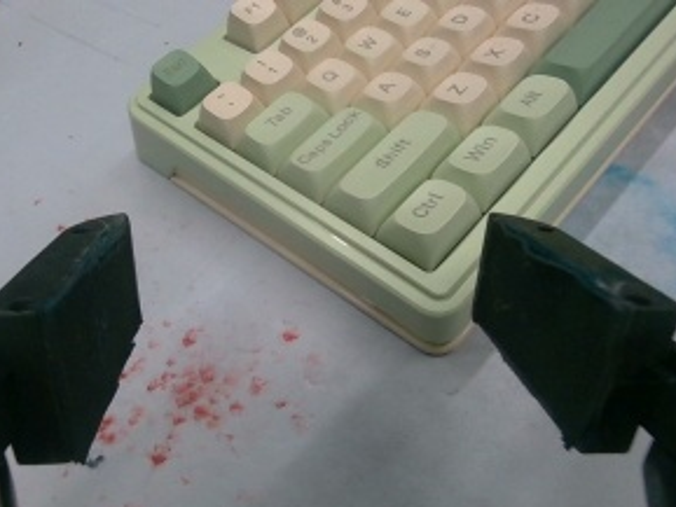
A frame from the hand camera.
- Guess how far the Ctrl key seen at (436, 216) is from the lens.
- Approx. 12.7 centimetres
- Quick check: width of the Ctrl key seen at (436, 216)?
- Approx. 2.2 centimetres
